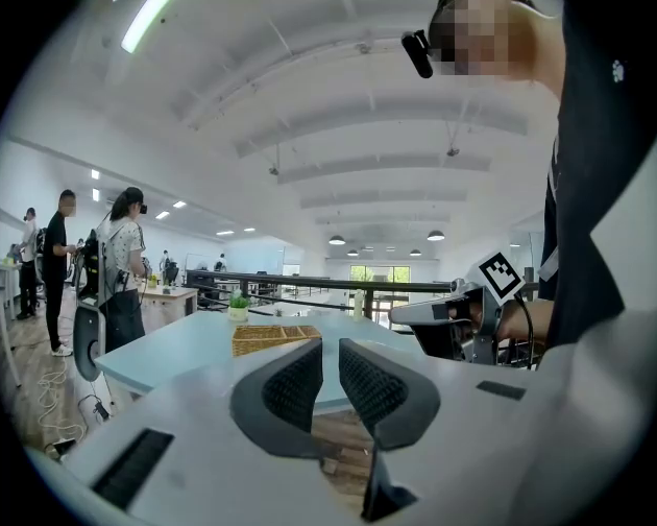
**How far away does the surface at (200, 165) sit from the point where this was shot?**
I'd estimate 6.6 feet.

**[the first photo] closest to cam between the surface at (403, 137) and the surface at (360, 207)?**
It looks like the surface at (403, 137) is nearer.

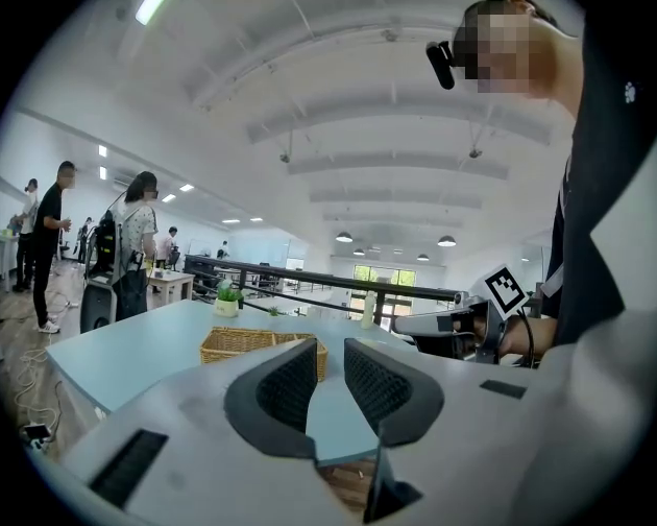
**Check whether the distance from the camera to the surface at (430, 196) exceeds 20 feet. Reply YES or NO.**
NO

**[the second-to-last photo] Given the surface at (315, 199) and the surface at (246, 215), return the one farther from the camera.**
Looks like the surface at (315, 199).

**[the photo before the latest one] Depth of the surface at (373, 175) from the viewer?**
11.7 feet, roughly.

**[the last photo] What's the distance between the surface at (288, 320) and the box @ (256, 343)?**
About 1.4 feet.

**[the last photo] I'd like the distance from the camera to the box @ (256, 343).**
1.3 feet from the camera.

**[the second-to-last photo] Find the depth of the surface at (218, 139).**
It's roughly 7.2 feet from the lens.

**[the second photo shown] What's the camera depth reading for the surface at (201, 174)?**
Maybe 6.3 feet.

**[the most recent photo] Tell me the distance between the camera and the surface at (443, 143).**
Somewhere near 6.9 feet.

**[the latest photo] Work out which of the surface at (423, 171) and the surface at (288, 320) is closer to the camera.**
Should be the surface at (288, 320).

